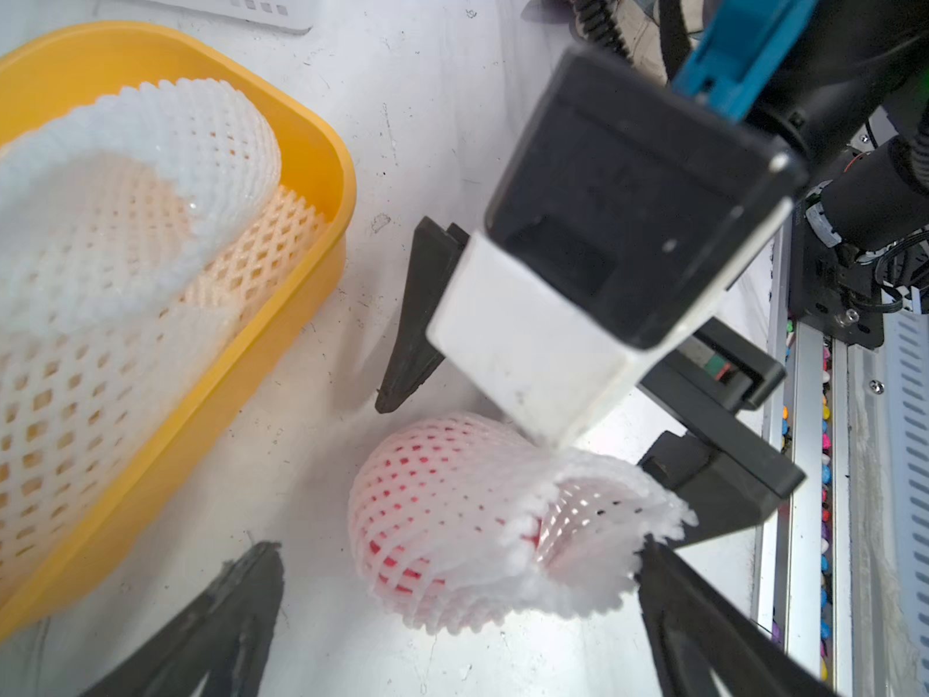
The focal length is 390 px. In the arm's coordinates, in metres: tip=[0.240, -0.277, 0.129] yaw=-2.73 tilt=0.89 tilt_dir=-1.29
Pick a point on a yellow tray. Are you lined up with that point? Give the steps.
Yellow tray: pixel (78, 64)
Spot straight below the gripper: (458, 560)
Offset right in the image ≈ -0.182 m
Offset up in the image ≈ 0.200 m
Image right, in the arm's axes = (cos(yaw), sin(yaw)) = (cos(-2.73), sin(-2.73)) = (-0.916, -0.400)
Image up, in the arm's axes = (-sin(yaw), cos(yaw)) = (0.400, -0.916)
Move = offset right × image right + offset up × image up = -0.182 × (-0.916, -0.400) + 0.200 × (0.400, -0.916) = (0.247, -0.110) m
Target = tip + move = (0.240, -0.277) + (0.247, -0.110) = (0.487, -0.387) m
Length of the move = √(0.247² + (-0.110)²) = 0.270 m
Lined up (within 0.02 m)? 0.270 ≥ 0.02, so no
